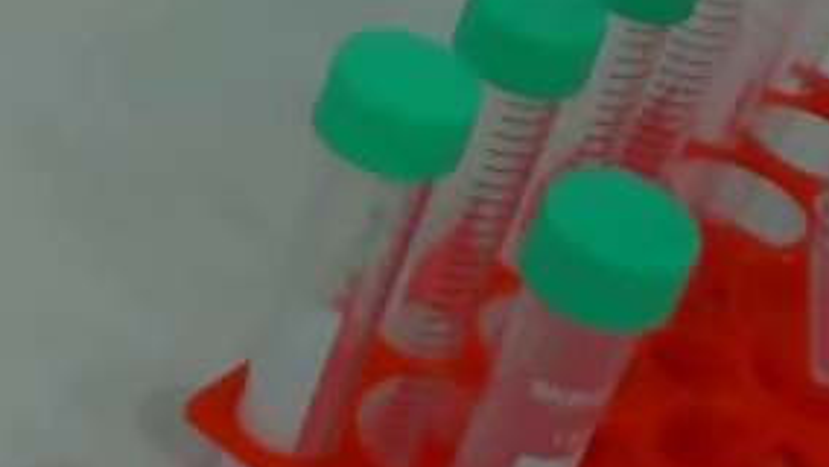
Q: Ignore everything else; how wide is the green cap at x=611, y=252 (centimeters)?
A: Approximately 2.0 cm.
Q: What's the camera's distance to the green cap at x=611, y=252 (centimeters)?
A: I'd estimate 21.2 cm.
